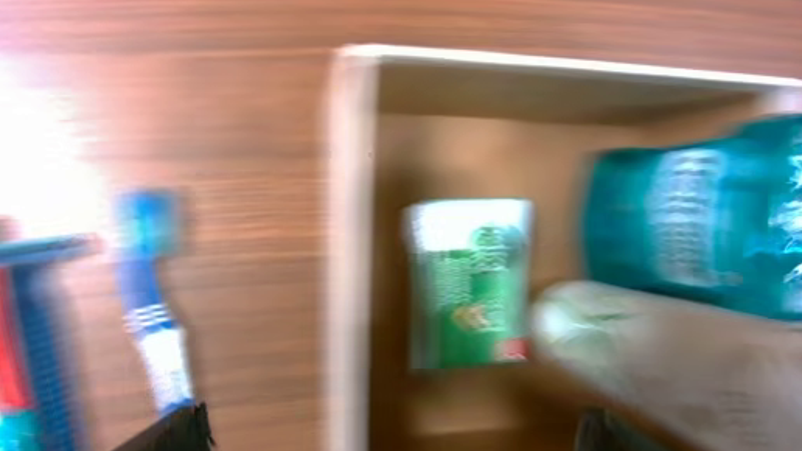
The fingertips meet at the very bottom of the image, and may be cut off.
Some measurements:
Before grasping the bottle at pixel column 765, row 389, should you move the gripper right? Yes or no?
Yes.
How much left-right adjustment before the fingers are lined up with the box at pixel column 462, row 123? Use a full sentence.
The lateral shift required before the jaws line up with the box at pixel column 462, row 123 is 0.037 meters right.
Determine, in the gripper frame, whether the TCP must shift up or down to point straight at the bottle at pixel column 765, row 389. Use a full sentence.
For pointing at the bottle at pixel column 765, row 389, the required vertical shift in the gripper's own frame is down.
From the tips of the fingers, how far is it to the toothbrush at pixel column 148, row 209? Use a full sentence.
The Euclidean distance from the gripper fingertips to the toothbrush at pixel column 148, row 209 is 0.208 meters.
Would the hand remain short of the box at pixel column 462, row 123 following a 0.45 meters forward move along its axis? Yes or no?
No.
